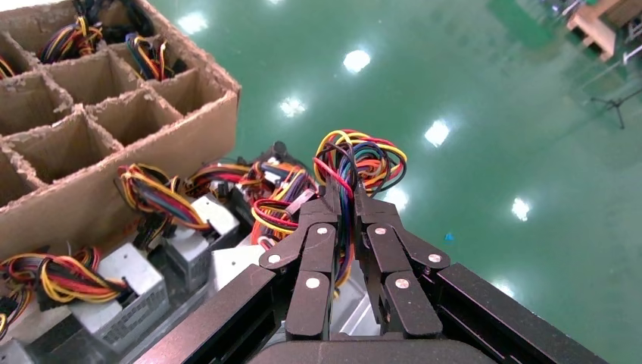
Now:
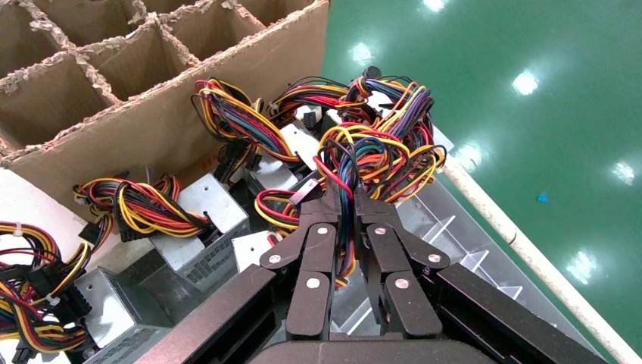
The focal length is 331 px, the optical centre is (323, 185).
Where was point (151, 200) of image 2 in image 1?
[71, 271]
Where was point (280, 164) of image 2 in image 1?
[193, 231]
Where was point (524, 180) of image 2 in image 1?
[433, 222]
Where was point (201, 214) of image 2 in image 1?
[120, 279]
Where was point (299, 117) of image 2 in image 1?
[213, 187]
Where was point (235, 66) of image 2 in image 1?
[154, 150]
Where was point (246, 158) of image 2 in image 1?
[163, 228]
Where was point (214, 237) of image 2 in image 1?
[131, 299]
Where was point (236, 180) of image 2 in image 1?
[154, 247]
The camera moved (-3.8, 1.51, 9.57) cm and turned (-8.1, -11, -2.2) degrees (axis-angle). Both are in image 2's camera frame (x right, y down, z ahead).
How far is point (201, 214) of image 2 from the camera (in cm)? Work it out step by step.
Match in image 1: (120, 279)
Lens distortion: small
Without the rotation = (120, 279) rotated by (8.1, 11, 2.2) degrees = (201, 218)
Parallax in y = 218 - 214 = 4 px, too small to triangulate
Depth by eye: about 32.6 cm
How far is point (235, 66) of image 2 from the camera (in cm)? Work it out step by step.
Match in image 1: (154, 150)
Lens distortion: small
Without the rotation = (154, 150) rotated by (8.1, 11, 2.2) degrees = (227, 101)
Parallax in y = 101 - 66 = 35 px
Pixels from centre = 101 - 185 = -84 px
Depth = (focal length * move down - pixels from centre * move ahead) / parallax = (331 * 1.51 - (-84) * 9.57) / 35 = (499.81 - (-803.88)) / 35 = 1303.69 / 35 = 37.2 cm
